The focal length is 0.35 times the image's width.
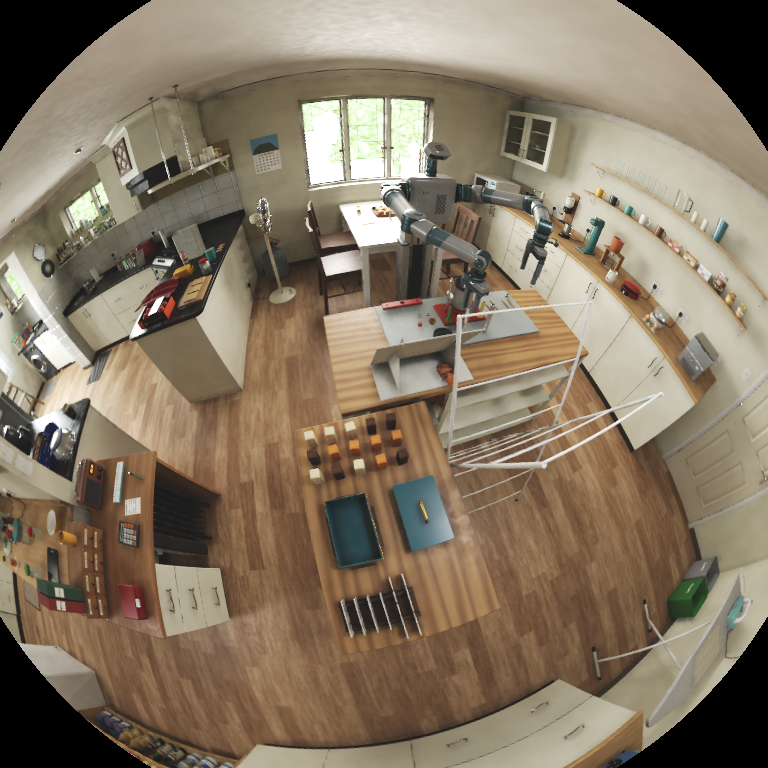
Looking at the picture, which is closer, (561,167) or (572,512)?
(572,512)

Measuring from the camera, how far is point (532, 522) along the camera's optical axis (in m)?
1.475

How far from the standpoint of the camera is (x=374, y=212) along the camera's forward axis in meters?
2.420

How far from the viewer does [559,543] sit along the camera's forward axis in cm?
136.1

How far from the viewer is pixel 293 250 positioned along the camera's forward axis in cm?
307.7

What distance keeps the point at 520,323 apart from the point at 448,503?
105.7 cm

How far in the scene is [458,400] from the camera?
4.373ft

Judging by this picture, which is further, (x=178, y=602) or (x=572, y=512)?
(x=572, y=512)

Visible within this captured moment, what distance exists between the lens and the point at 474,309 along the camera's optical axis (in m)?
1.104

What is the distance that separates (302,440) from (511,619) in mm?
1679

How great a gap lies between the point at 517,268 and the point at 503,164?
162.6 centimetres

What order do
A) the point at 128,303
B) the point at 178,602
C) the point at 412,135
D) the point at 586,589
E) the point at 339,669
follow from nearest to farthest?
the point at 178,602 < the point at 339,669 < the point at 586,589 < the point at 128,303 < the point at 412,135

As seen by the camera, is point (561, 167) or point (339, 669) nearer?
point (339, 669)

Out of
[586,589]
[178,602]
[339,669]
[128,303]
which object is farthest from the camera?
[128,303]

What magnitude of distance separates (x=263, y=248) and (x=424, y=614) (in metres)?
3.740

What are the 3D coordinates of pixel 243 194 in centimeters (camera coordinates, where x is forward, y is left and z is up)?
(226.2, 160.4, 216.3)

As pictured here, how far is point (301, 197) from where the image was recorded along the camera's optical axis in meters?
2.537

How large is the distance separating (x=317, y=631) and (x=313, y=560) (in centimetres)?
48.3

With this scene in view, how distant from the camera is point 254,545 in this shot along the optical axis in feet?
4.596

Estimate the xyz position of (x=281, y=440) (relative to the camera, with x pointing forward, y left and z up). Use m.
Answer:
(1.850, 0.748, -0.412)

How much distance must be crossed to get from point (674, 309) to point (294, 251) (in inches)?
167.23

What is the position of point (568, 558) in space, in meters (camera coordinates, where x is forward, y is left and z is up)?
(1.285, -1.275, -1.206)

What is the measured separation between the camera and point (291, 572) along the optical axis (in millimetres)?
1320
